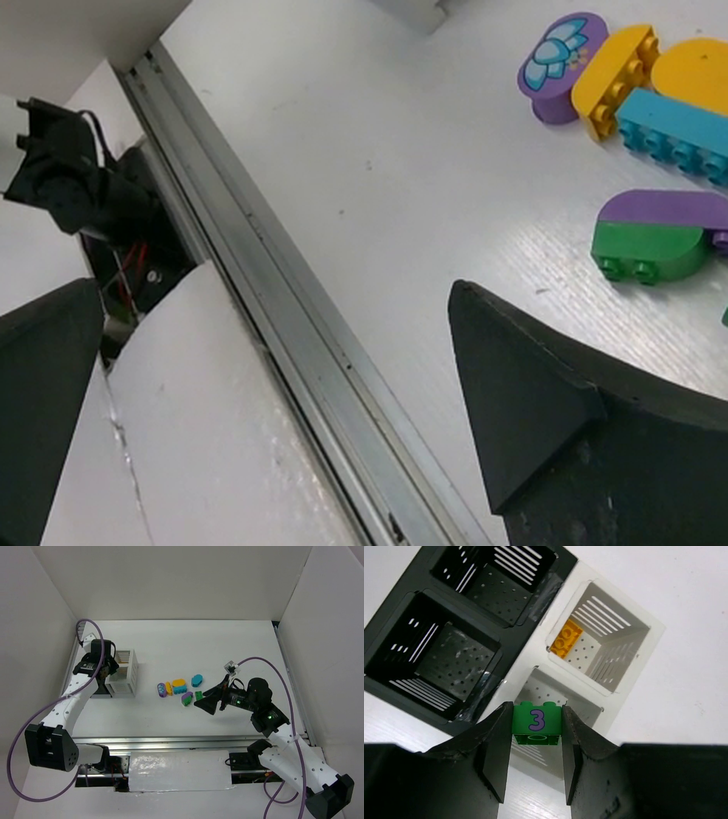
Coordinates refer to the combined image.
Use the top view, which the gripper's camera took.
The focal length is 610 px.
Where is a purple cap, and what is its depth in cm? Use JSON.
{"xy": [674, 208], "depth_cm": 29.3}
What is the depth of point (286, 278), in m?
0.468
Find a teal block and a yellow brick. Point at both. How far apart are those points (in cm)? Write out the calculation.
Teal block: at (686, 138), depth ≈ 30.2 cm
Yellow brick: at (613, 79), depth ≈ 33.9 cm
Gap in the image plane ≈ 4.2 cm
Depth gap = 33.9 − 30.2 = 3.7 cm
Total distance = √(gap in the image plane² + depth gap²) = √(4.2² + 3.7²) = 5.6 cm
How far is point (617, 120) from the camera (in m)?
0.334
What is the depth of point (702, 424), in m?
0.063
